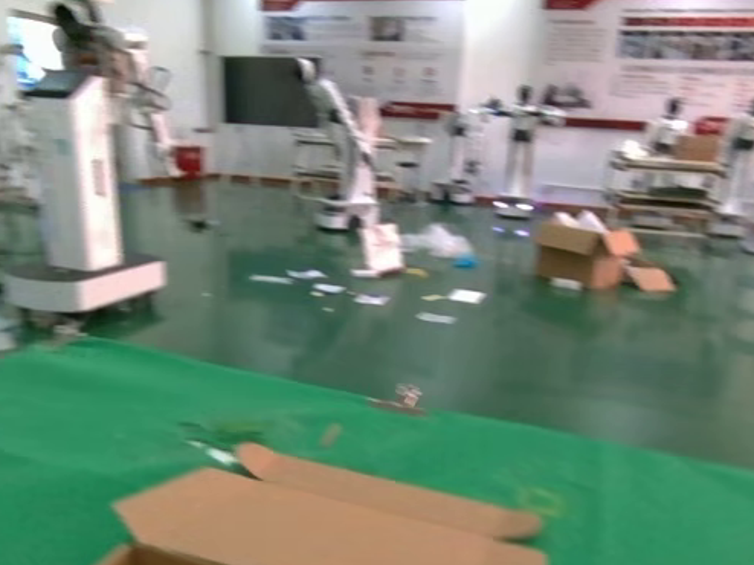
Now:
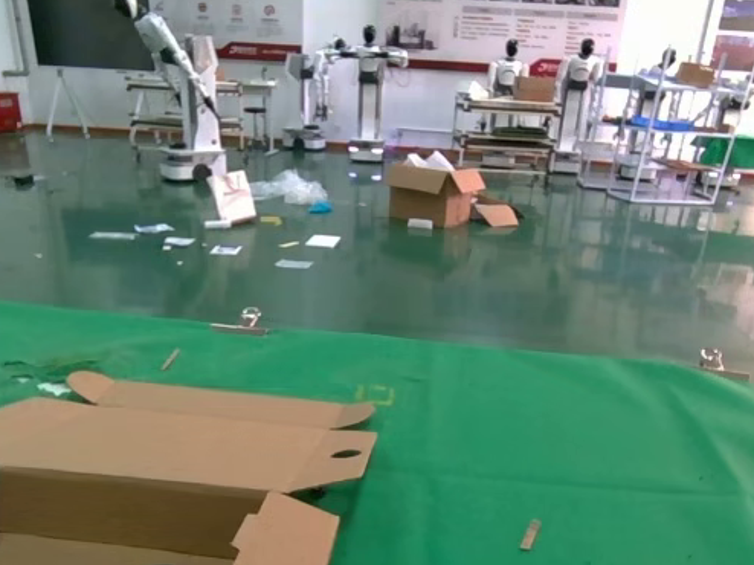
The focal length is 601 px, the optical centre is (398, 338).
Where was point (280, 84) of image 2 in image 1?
[434, 141]
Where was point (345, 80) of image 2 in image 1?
[498, 137]
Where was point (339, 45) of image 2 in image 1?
[495, 104]
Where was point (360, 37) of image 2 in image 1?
[516, 96]
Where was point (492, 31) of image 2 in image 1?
[652, 89]
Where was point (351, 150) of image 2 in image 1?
[498, 205]
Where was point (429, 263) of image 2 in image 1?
[572, 324]
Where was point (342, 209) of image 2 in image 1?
[486, 265]
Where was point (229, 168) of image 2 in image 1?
[380, 220]
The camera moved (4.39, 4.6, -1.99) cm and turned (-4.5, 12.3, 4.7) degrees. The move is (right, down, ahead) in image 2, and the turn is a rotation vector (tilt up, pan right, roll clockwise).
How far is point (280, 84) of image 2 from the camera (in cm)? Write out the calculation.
Same point in image 1: (434, 141)
Lens distortion: small
Corrected for the turn = (434, 141) rotated by (4.5, -12.3, -4.7) degrees = (284, 87)
Parallax in x = 284 − 280 = 4 px, too small to triangulate
Depth by eye ≈ 566.5 cm
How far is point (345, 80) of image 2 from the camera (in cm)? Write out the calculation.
Same point in image 1: (498, 137)
Lens distortion: small
Corrected for the turn = (498, 137) rotated by (4.5, -12.3, -4.7) degrees = (350, 83)
Parallax in x = 350 − 345 = 5 px, too small to triangulate
Depth by eye ≈ 561.7 cm
